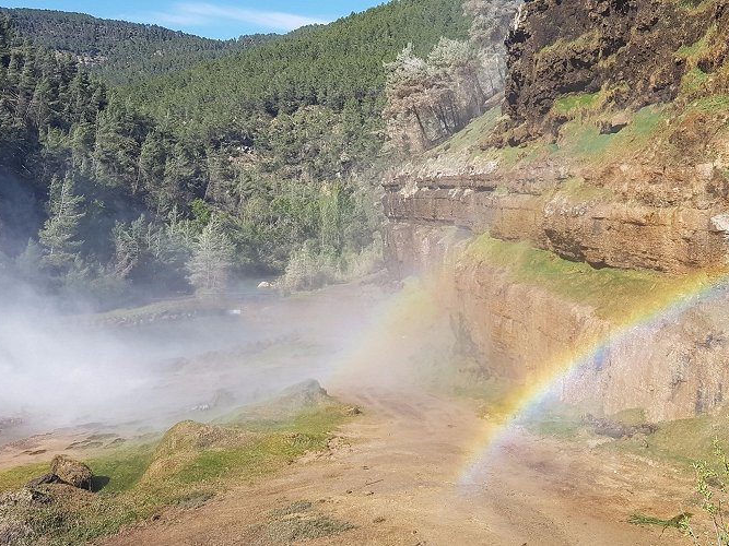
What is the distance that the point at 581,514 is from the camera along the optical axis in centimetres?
1397

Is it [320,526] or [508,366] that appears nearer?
[320,526]

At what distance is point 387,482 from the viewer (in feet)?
57.5

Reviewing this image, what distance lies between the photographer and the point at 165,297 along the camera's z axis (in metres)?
72.9

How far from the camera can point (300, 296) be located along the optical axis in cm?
6956

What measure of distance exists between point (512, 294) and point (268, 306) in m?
41.9

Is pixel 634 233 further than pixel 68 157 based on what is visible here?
No

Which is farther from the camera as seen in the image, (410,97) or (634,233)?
(410,97)

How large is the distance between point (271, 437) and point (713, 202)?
53.2 ft

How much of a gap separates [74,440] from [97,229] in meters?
51.0

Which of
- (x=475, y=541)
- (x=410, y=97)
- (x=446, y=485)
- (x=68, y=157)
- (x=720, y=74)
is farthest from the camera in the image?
(x=68, y=157)

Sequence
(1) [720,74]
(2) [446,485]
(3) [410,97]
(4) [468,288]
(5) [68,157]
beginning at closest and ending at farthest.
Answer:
1. (2) [446,485]
2. (1) [720,74]
3. (4) [468,288]
4. (3) [410,97]
5. (5) [68,157]

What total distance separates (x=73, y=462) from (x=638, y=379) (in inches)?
716

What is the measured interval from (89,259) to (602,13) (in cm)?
5862

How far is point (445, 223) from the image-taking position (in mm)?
43681

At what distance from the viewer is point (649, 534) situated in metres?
12.6

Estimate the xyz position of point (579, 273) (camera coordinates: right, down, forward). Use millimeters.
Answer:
(8254, 20, 24143)

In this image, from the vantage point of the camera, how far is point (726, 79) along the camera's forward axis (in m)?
19.8

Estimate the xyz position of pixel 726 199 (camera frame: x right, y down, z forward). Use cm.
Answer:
(1002, -204, 1749)

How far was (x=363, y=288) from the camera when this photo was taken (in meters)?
62.3

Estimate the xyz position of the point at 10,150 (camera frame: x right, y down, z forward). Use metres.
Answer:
(-39.78, -13.81, 70.12)

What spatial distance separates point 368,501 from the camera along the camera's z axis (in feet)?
52.4

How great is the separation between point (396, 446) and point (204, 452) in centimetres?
660
